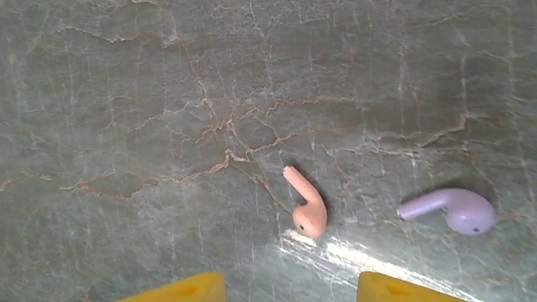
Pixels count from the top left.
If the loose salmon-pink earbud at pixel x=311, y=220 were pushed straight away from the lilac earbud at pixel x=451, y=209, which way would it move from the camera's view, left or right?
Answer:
left
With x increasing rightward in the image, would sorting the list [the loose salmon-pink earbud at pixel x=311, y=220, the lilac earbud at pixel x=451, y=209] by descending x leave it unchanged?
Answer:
no
